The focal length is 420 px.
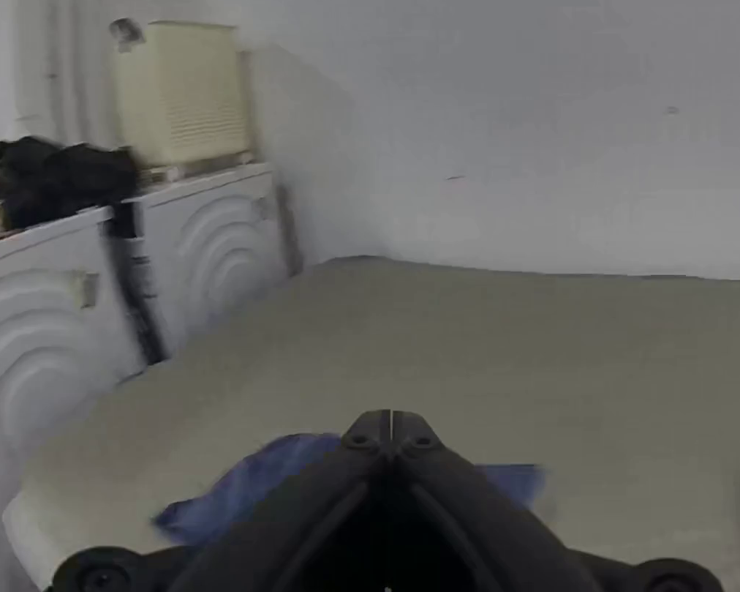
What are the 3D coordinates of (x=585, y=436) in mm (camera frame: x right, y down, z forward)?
(299, 207, 519)

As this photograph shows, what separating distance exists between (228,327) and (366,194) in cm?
64.2

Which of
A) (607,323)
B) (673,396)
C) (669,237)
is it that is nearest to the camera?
(673,396)

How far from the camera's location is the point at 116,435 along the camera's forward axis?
2.025 feet

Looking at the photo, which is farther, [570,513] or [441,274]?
[441,274]

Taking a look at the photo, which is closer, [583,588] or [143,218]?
[583,588]

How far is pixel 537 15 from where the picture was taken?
2.911 feet

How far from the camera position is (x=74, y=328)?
73.3 centimetres

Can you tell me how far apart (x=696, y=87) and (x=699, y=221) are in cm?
37.9

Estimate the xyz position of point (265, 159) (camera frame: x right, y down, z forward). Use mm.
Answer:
(-391, -497, 1447)

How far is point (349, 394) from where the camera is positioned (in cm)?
69.0

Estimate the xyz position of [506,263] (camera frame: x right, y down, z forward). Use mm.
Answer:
(415, -95, 1216)

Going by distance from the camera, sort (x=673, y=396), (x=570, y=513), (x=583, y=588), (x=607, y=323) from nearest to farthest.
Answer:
(x=583, y=588) < (x=570, y=513) < (x=673, y=396) < (x=607, y=323)

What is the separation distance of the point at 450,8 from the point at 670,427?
1.151m

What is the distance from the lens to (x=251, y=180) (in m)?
1.220

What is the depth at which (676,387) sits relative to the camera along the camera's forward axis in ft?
1.840

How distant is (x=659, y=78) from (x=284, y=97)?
3.929 feet

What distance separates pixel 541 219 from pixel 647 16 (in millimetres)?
670

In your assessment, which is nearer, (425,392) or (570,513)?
(570,513)

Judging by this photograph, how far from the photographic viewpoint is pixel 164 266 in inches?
37.28

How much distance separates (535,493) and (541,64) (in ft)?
3.398

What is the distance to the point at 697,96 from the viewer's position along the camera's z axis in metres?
0.789

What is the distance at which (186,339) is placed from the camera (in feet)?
3.352
